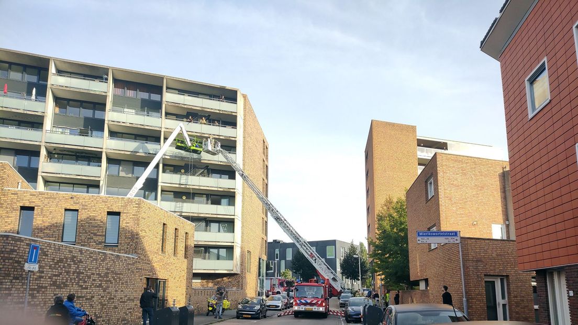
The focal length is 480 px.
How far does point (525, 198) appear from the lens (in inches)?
545

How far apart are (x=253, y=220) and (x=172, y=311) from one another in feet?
129

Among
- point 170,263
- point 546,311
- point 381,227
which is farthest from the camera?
point 381,227

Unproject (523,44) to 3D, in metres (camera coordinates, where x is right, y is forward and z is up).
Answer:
(6.87, 14.14, 3.45)

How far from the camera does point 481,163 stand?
873 inches

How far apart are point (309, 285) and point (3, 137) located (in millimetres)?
27546

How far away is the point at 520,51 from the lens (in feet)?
47.0

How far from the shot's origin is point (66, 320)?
11938mm

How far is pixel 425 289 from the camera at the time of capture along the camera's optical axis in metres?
25.0

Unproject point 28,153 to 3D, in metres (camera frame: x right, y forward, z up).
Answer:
(-22.04, 40.69, 0.73)

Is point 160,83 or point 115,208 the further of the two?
point 160,83

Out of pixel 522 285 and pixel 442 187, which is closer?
pixel 522 285

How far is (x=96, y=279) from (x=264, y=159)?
46.0 m

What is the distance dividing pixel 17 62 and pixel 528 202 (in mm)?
42139

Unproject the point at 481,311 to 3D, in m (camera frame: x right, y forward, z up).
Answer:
(6.95, 17.36, -5.35)

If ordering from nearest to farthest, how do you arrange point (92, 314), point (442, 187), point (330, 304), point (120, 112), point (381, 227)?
point (92, 314), point (442, 187), point (381, 227), point (120, 112), point (330, 304)

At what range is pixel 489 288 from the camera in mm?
17906

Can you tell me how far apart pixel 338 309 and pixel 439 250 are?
2387 cm

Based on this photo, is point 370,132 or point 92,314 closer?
point 92,314

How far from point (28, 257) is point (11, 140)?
30.2 m

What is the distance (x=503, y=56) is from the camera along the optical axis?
15664 mm

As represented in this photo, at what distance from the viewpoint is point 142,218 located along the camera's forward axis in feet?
74.9

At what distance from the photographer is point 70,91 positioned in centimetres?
4153
